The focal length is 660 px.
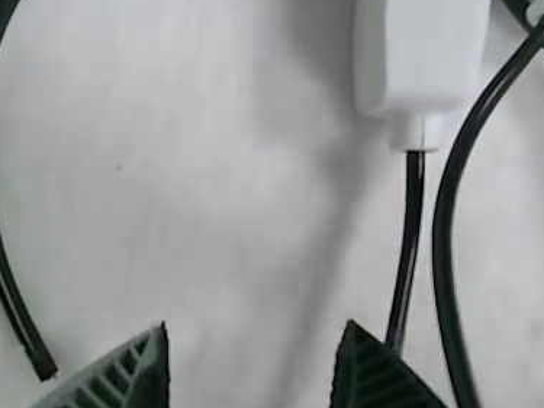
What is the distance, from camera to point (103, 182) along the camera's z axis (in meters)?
0.150

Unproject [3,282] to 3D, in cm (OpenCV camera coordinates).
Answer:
(-6.2, 1.8, 14.7)

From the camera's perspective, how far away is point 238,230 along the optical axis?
153 millimetres

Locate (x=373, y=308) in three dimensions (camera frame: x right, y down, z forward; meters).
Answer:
(0.023, 0.024, 0.155)

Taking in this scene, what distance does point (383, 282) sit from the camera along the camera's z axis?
15.5cm

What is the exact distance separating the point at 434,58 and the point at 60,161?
0.083 metres

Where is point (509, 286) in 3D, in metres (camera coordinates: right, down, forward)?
(0.054, 0.019, 0.158)

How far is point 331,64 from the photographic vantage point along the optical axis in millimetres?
153

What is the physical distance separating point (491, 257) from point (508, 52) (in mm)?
46

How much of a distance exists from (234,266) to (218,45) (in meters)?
0.051

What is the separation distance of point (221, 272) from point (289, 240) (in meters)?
0.017

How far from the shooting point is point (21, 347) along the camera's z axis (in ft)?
0.494

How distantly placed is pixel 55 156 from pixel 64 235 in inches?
0.74

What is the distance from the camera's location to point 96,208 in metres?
0.150

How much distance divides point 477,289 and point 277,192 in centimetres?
5.1

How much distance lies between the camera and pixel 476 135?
0.141 meters

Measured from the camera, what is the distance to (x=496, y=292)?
0.158m

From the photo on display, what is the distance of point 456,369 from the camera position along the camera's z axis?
14.1cm
